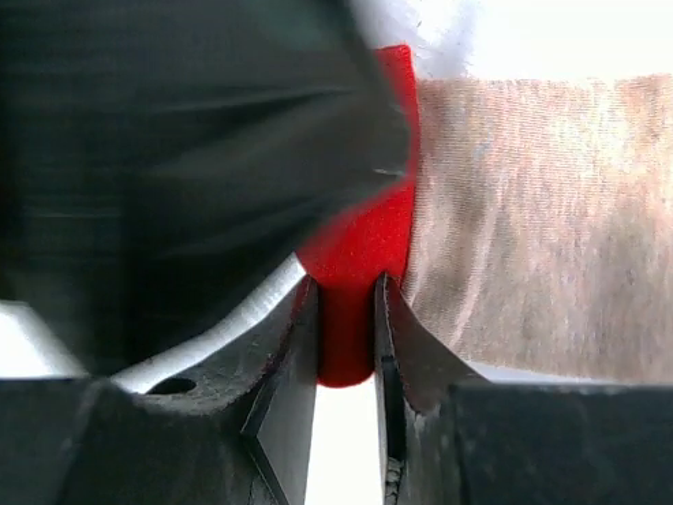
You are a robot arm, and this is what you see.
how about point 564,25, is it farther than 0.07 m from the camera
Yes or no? Yes
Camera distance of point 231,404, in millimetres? Approx. 64 mm
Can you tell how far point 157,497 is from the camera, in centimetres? Approx. 4.7 cm
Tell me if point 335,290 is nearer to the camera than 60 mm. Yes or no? No
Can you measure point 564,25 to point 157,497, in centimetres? Approx. 14.1 cm
